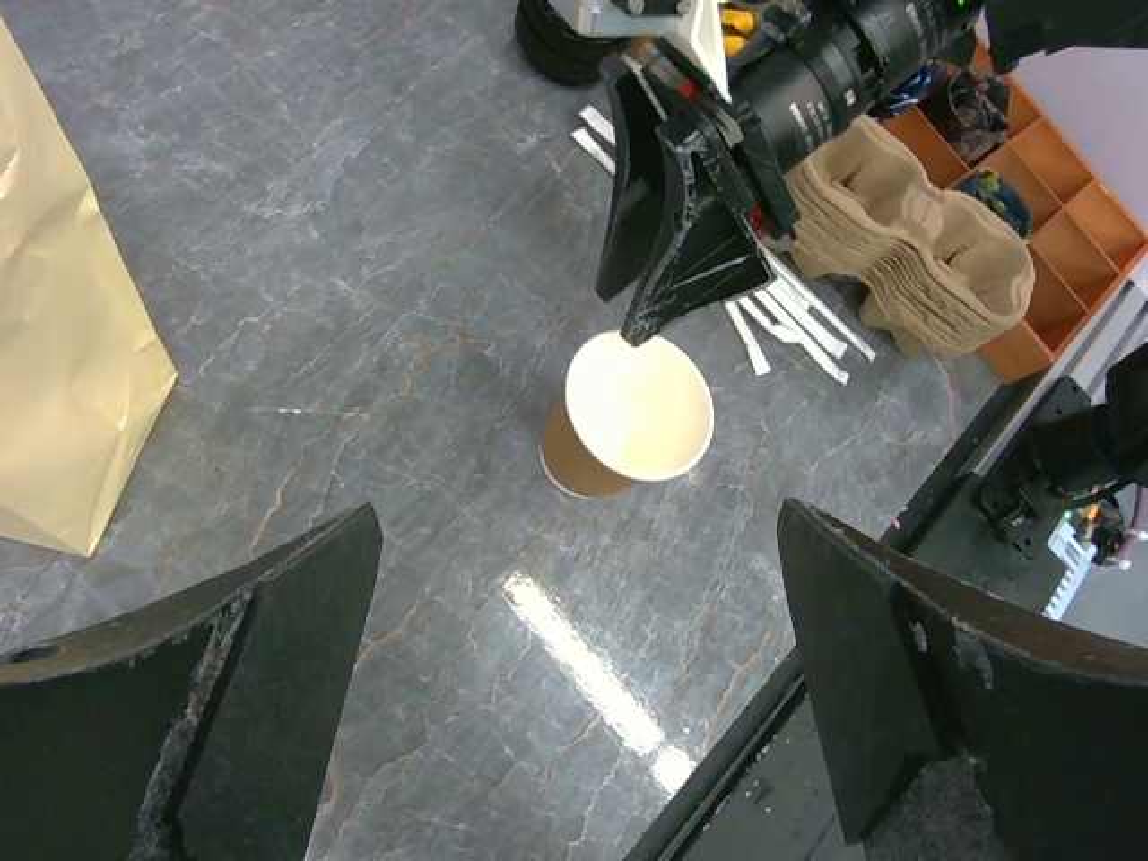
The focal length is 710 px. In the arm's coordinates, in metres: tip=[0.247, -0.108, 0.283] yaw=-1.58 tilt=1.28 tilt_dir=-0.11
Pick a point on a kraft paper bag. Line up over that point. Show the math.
Kraft paper bag: pixel (85, 366)
Going straight down, the gripper lands at: (432, 642)
Offset right in the picture ≈ -0.162 m
Offset up in the picture ≈ 0.095 m
Picture right, in the arm's axes = (cos(yaw), sin(yaw)) = (cos(-1.58), sin(-1.58)) = (-0.009, -1.000)
Picture up, in the arm's axes = (-sin(yaw), cos(yaw)) = (1.000, -0.009)
Move = offset right × picture right + offset up × picture up = -0.162 × (-0.009, -1.000) + 0.095 × (1.000, -0.009) = (0.096, 0.161) m
New position = tip + move = (0.247, -0.108) + (0.096, 0.161) = (0.343, 0.053) m
Length of the move = √(0.096² + 0.161²) = 0.187 m
Lined up before moving (within 0.02 m)? 0.187 ≥ 0.02, so no
